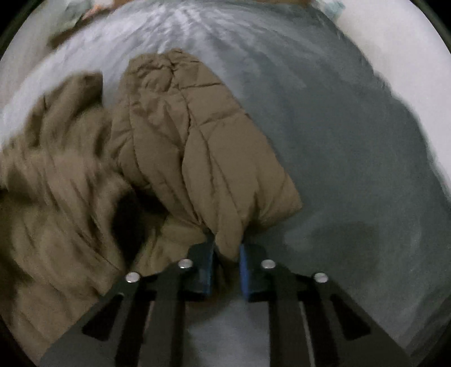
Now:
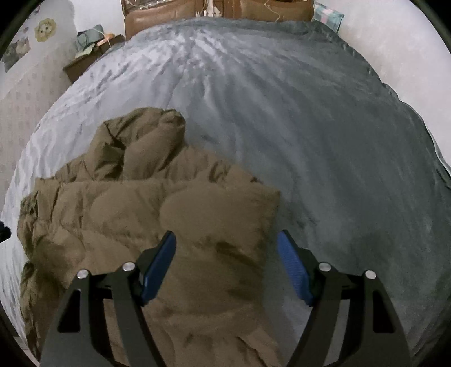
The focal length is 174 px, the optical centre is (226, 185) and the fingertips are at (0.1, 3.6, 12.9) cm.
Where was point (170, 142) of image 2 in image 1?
[77, 102]
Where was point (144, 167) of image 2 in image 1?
[50, 132]
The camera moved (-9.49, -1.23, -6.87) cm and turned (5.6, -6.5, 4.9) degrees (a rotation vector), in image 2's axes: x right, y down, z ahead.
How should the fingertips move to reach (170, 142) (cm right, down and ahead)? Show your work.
Match in image 1: (77, 102)
Lens distortion: too large to triangulate
Depth ~ 25.8 cm
Right of the camera ~ -8.9 cm
Down from the camera ~ -6.8 cm
Offset = (right, down, depth) - fingertips = (-8.9, -6.8, 25.8) - (0.1, 3.6, 12.9) = (-9.0, -10.4, 12.9) cm
Between the fingers? no
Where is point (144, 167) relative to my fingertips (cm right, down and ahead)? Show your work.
Match in image 1: (50, 132)
Lens distortion: too large to triangulate
Depth ~ 24.6 cm
Right of the camera ~ -12.8 cm
Down from the camera ~ -2.8 cm
Offset = (right, down, depth) - fingertips = (-12.8, -2.8, 24.6) - (0.1, 3.6, 12.9) = (-12.9, -6.4, 11.7) cm
Between the fingers? no
